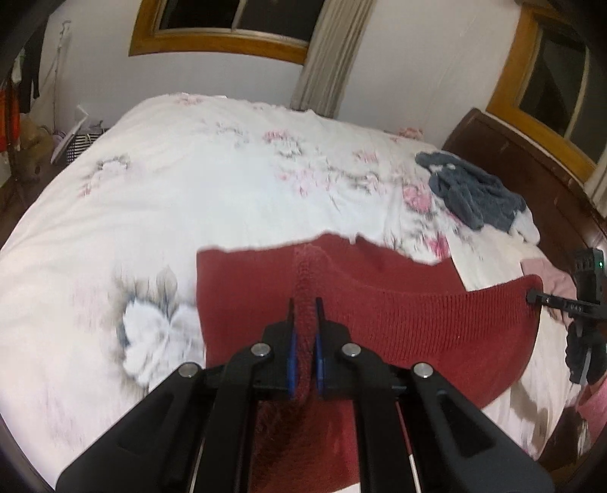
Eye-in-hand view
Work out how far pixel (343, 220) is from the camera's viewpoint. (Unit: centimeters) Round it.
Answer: 54 cm
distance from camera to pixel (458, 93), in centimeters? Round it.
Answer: 126 cm
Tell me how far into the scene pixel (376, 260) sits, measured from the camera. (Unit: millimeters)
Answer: 431 mm
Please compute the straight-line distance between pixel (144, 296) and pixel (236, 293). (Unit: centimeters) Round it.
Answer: 13 cm
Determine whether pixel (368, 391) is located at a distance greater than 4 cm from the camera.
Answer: yes
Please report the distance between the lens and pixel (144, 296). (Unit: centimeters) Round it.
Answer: 25 cm
